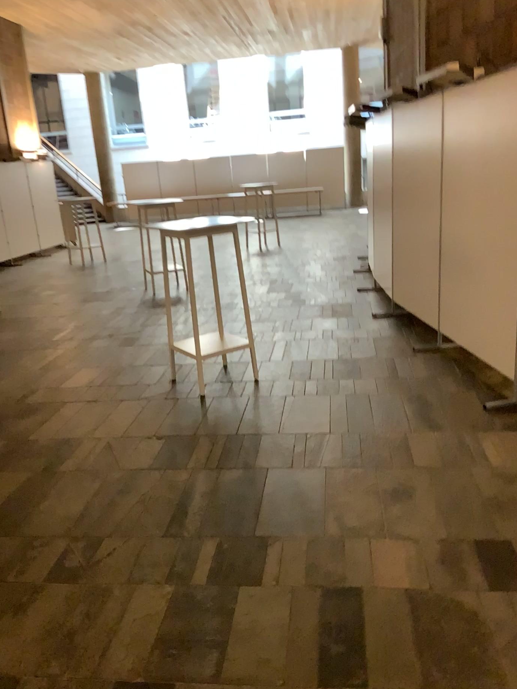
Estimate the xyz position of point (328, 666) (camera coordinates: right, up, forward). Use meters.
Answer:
(0.22, -0.99, 1.87)

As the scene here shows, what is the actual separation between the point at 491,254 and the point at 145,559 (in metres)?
2.67

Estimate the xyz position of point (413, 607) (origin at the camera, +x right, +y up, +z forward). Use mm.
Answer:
(532, -904, 2083)

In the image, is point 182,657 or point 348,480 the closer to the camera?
point 182,657

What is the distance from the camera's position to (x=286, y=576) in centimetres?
229

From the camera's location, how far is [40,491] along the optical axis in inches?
120

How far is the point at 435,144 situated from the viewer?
4438mm

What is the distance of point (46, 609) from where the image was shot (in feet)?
7.28

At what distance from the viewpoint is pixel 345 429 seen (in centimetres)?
344

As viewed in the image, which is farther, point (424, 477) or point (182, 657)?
point (424, 477)

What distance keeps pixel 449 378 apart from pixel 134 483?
7.23 ft

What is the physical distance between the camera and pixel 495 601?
2086 millimetres

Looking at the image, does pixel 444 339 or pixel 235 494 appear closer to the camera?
pixel 235 494

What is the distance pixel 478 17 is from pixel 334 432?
2.84m

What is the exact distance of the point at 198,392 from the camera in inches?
164

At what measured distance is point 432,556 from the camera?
2330 mm

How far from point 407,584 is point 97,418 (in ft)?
7.74

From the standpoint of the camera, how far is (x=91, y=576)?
2.38m

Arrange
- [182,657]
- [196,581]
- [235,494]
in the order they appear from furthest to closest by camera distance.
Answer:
[235,494]
[196,581]
[182,657]

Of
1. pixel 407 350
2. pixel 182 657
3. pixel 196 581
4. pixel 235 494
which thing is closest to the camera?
pixel 182 657

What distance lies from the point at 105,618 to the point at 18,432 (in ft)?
6.42

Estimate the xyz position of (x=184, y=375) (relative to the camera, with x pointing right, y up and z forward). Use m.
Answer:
(-0.55, -0.24, 4.53)

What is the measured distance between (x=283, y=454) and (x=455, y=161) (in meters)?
2.40
